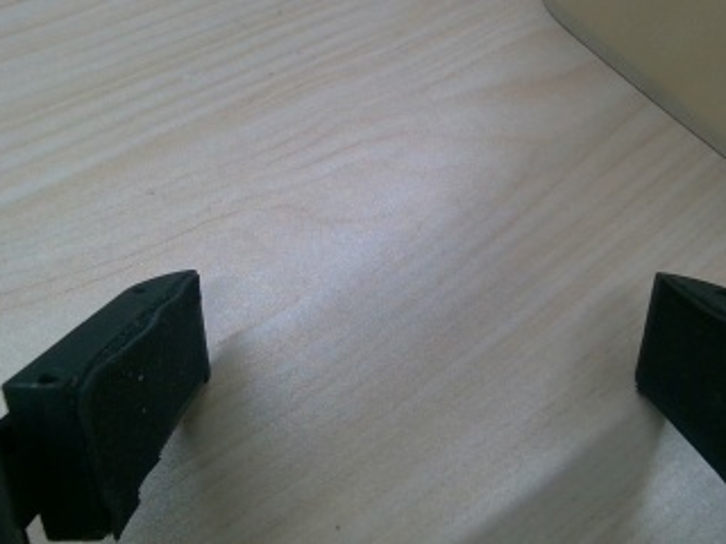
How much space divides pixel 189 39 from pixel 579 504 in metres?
0.155

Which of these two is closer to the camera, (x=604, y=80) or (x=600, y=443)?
(x=600, y=443)

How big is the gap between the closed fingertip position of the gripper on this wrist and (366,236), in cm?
2.1

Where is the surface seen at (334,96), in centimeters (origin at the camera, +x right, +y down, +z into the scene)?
(-0.8, -4.8, 13.6)

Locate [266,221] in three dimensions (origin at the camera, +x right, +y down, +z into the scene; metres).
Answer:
(-0.023, -0.012, 0.119)

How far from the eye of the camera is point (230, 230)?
0.386 ft

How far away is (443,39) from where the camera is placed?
0.145 m

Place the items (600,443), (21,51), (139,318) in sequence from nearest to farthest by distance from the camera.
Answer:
(139,318), (600,443), (21,51)

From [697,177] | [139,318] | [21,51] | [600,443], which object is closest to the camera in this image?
[139,318]

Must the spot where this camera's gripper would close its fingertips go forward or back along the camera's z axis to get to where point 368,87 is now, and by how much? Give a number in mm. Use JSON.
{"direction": "forward", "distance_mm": 24}

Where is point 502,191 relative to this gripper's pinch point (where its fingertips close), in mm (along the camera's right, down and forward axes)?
(21, -28, 8)

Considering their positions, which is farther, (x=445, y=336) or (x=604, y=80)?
(x=604, y=80)

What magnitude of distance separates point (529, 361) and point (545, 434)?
0.049ft

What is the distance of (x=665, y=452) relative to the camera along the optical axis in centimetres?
9.4

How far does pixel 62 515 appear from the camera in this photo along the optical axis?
62mm

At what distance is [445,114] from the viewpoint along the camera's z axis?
0.132m

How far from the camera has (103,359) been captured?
6.4 cm

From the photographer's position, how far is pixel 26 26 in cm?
14.9

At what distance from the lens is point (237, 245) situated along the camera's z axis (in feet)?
0.380

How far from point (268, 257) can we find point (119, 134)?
0.182 ft

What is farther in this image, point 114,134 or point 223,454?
point 114,134

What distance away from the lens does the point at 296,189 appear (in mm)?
123

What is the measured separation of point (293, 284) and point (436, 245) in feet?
0.112

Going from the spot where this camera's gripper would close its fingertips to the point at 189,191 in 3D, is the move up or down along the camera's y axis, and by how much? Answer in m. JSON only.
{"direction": "up", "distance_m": 0.027}

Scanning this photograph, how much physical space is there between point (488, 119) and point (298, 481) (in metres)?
0.101

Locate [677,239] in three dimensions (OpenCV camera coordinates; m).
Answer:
(0.076, -0.008, 0.115)

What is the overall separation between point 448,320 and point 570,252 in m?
0.034
